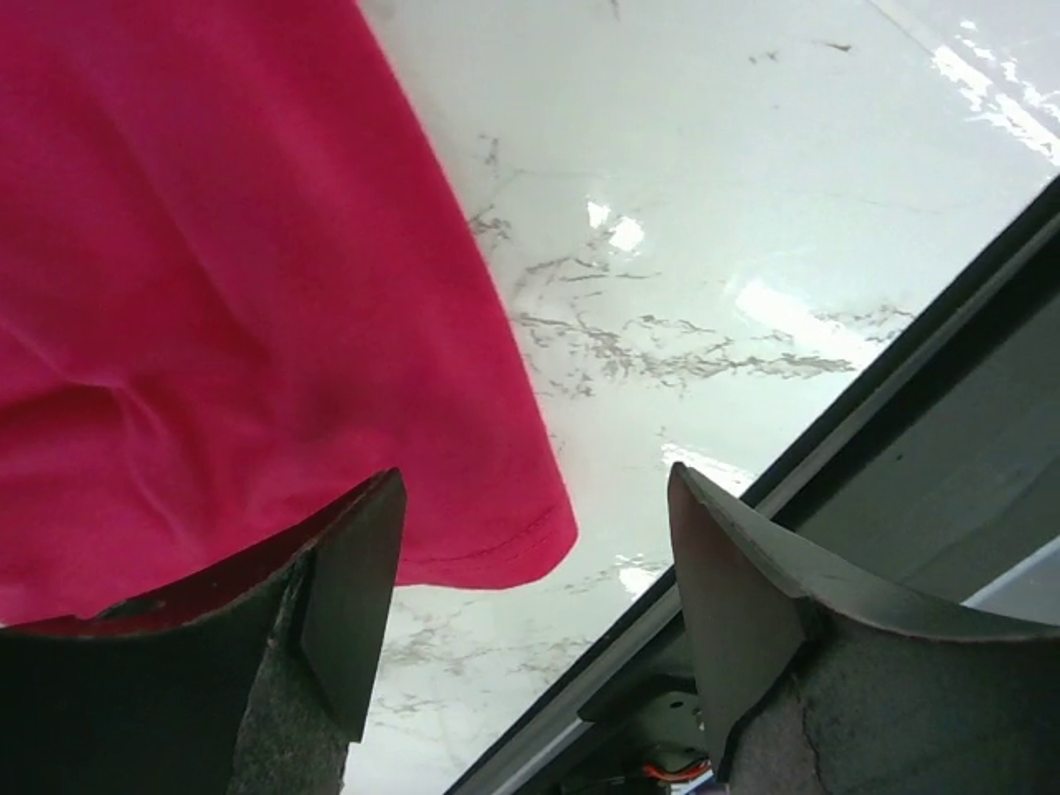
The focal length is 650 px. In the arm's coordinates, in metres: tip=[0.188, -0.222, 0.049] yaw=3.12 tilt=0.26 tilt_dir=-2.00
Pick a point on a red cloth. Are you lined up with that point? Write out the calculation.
Red cloth: at (252, 318)
Spot straight below the gripper: (519, 393)
Error right in the image ≈ -0.063 m
Error up in the image ≈ 0.028 m
Image right, in the arm's axes = (cos(yaw), sin(yaw)) = (cos(3.12), sin(3.12)) = (-1.000, 0.022)
Image up, in the arm's axes = (-sin(yaw), cos(yaw)) = (-0.022, -1.000)
Move = error right · image right + error up · image up = -0.063 · (-1.000, 0.022) + 0.028 · (-0.022, -1.000) = (0.062, -0.029) m
Target = tip + move = (0.188, -0.222) + (0.062, -0.029) = (0.250, -0.251) m
Distance to move = √(0.062² + (-0.029)²) = 0.068 m
Lined up (within 0.02 m)? 0.068 ≥ 0.02, so no
